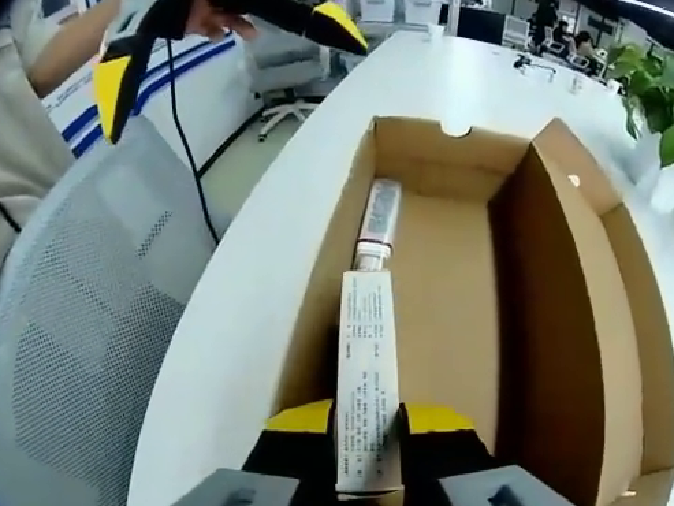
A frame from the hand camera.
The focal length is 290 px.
what's the camera-frame offset from the long white printed tube seen at (368, 350) to the open cardboard shoe box seen at (587, 337) (left/right, up/down, forward/back)? -> right 12.1cm, up 0.1cm, back 1.0cm
Would the robot find the long white printed tube seen at (368, 350) too wide for its fingers, which open to 1cm? -> yes
